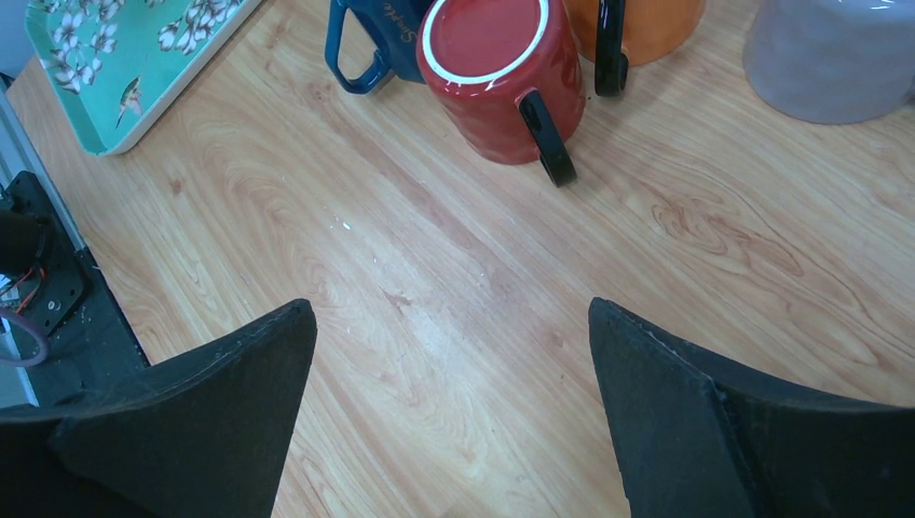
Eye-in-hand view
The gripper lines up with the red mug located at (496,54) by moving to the right.
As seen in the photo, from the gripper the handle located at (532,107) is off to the right.
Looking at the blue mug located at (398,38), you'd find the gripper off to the right in this shot.
